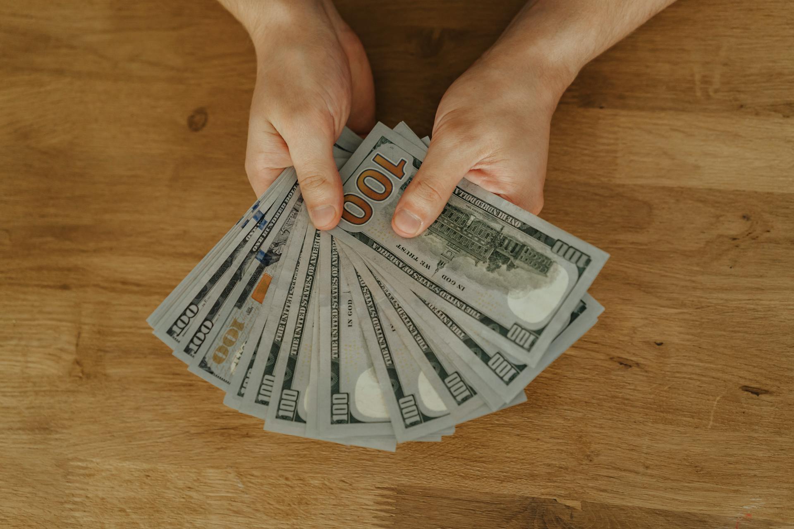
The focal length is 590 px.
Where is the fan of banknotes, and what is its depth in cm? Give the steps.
Pixel: (379, 307)
Edge pixels: (154, 326), (589, 284)
Span in pixels = √((589 - 154)² + (326 - 284)²) = 437 px
Actual span ≈ 23.3 cm
Depth = focal length · actual span / span in pixels = 590 · 23.3 / 437 = 31.5 cm
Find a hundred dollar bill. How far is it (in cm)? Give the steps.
Pixel: (467, 250)
Edge pixels: (341, 174), (570, 309)
Span in pixels = √((570 - 341)² + (309 - 174)²) = 266 px
Actual span ≈ 14.1 cm
Depth = focal length · actual span / span in pixels = 590 · 14.1 / 266 = 31.3 cm
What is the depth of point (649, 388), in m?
0.34
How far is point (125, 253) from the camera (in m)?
0.38
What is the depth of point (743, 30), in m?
0.38
